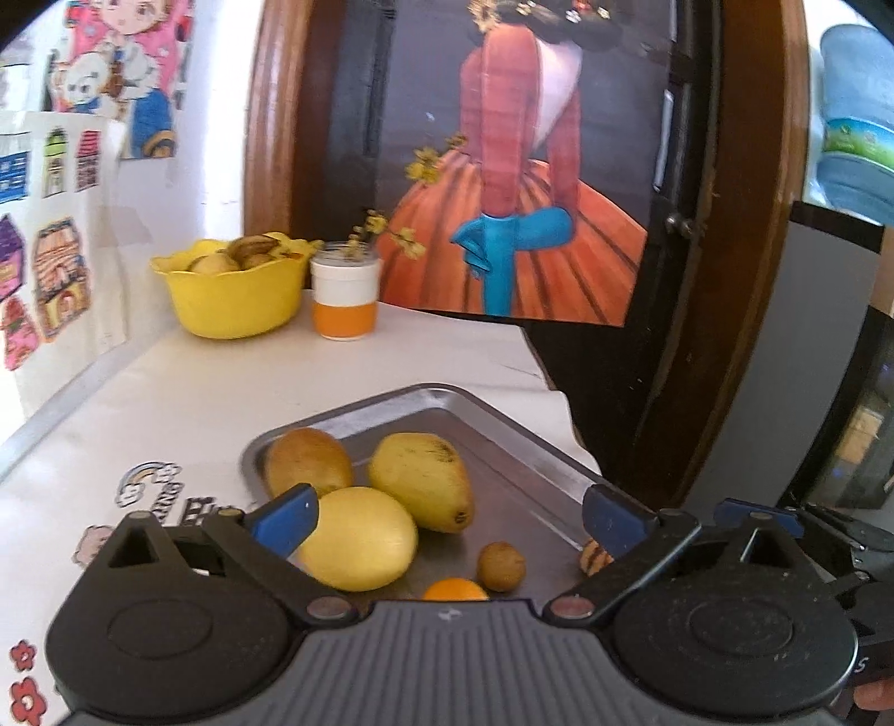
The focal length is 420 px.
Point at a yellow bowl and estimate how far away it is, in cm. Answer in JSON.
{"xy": [235, 296], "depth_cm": 38.7}
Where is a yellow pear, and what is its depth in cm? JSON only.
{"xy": [421, 482], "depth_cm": 21.9}
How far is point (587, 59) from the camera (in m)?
0.604
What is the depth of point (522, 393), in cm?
39.2
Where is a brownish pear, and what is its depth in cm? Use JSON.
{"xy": [306, 461], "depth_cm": 21.9}
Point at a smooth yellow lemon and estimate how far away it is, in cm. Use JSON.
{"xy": [358, 538], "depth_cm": 18.0}
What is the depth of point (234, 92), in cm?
42.0
